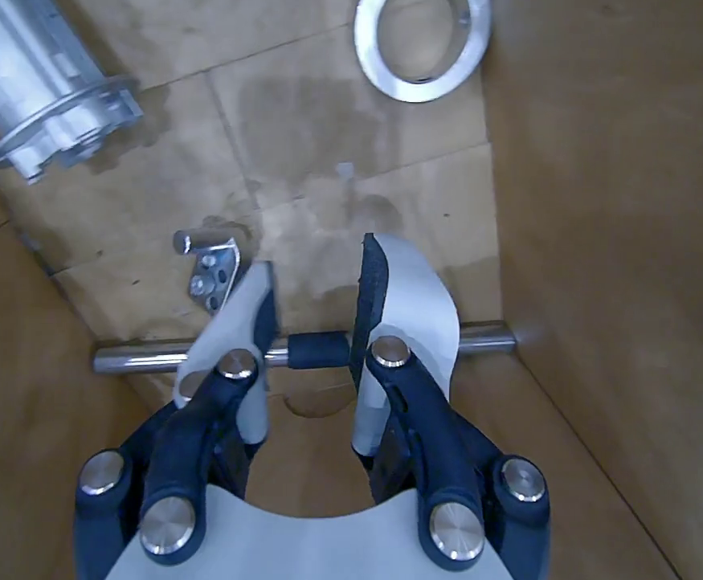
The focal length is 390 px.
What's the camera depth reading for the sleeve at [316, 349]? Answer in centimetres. Depth: 21.1 cm.
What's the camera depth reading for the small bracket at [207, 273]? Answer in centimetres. Depth: 18.2 cm.
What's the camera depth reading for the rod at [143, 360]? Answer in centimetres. Depth: 20.4 cm.
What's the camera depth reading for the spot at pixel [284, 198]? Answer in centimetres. Depth: 18.2 cm.
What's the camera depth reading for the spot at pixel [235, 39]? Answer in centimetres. Depth: 14.5 cm.
